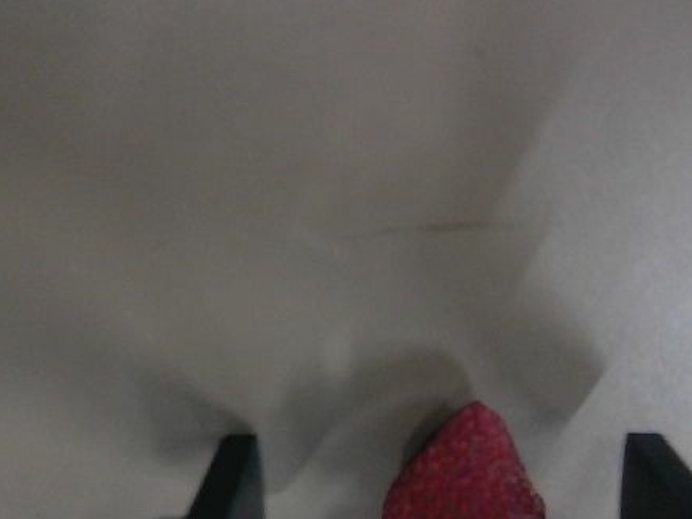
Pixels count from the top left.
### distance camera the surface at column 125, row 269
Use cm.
About 12.5 centimetres.

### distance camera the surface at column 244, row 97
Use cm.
About 11.2 centimetres.

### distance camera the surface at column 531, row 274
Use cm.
About 13.1 centimetres.

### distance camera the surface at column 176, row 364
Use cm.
About 13.6 centimetres.

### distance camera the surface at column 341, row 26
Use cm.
About 10.8 centimetres.

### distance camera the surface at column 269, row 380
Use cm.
About 13.9 centimetres.

